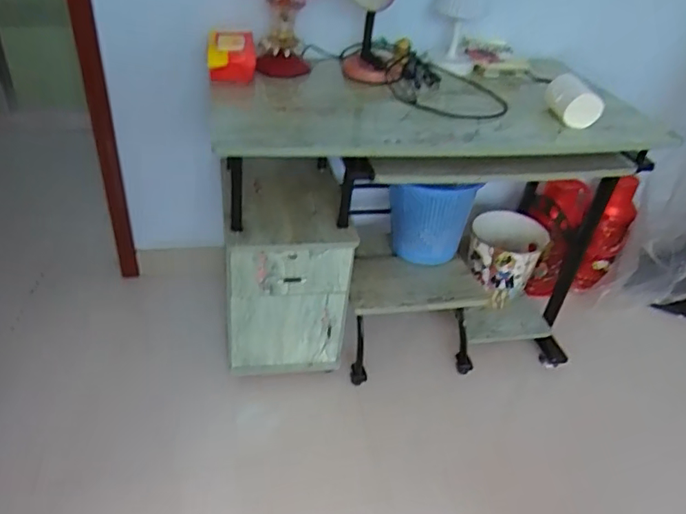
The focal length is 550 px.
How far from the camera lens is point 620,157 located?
4.086ft

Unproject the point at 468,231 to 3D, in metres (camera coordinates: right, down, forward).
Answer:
(0.384, -0.077, 1.708)

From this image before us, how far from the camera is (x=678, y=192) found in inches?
67.36

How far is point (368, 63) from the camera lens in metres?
1.437

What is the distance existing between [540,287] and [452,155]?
886 mm

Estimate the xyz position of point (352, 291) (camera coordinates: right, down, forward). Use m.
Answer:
(0.022, 0.086, 1.357)

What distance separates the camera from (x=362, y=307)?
4.417ft

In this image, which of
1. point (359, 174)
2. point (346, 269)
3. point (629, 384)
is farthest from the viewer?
point (629, 384)

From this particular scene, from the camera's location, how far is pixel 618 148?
4.048ft

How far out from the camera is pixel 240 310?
1.332m

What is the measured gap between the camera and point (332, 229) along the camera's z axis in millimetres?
1285

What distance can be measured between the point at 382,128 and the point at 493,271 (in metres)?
0.572

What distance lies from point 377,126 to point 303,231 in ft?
0.957

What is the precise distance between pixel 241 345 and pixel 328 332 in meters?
0.233

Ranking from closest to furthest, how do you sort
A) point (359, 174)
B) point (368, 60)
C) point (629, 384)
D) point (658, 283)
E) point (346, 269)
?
1. point (359, 174)
2. point (346, 269)
3. point (368, 60)
4. point (629, 384)
5. point (658, 283)

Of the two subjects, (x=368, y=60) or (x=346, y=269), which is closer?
(x=346, y=269)

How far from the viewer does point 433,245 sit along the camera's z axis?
147.6 cm

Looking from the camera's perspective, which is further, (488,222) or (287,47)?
(488,222)

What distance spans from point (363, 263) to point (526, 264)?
1.515 ft

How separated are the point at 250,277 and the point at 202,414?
93.3 cm

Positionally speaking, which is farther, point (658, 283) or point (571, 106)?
point (658, 283)

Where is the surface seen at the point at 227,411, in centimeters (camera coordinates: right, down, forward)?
(-41.5, 55.6, 193.6)

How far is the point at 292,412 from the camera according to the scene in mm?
1817
